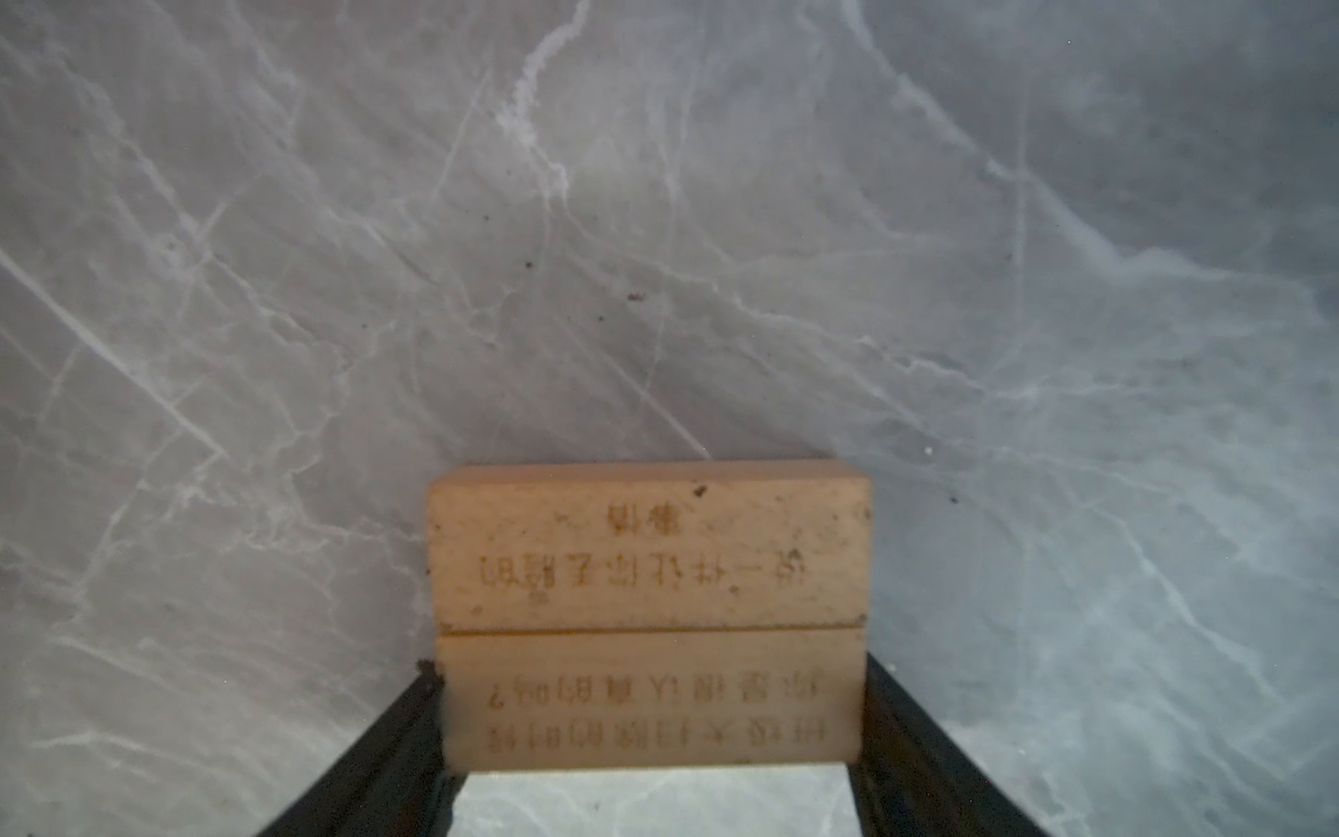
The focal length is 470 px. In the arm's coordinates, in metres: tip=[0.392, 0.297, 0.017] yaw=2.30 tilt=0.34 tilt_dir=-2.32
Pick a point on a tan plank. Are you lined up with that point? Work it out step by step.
Tan plank: pixel (685, 695)
Going straight down, the gripper lands at: (649, 674)
Gap right in the image ~ 0.007 m
Gap up in the image ~ 0.006 m (as if seen from straight overhead; perspective puts the point's pixel below the landing spot)
Image right, in the arm's axes = (cos(yaw), sin(yaw)) = (cos(2.30), sin(2.30)) = (-0.666, 0.746)
Image up, in the arm's axes = (-sin(yaw), cos(yaw)) = (-0.746, -0.666)
Move = gap right * image right + gap up * image up = 0.007 * (-0.666, 0.746) + 0.006 * (-0.746, -0.666) = (-0.009, 0.001) m
Goal = tip + move = (0.392, 0.297) + (-0.009, 0.001) = (0.383, 0.298) m
Length of the move = sqrt((-0.009)**2 + 0.001**2) = 0.009 m
Lined up (within 0.02 m)? 0.009 < 0.02, so yes
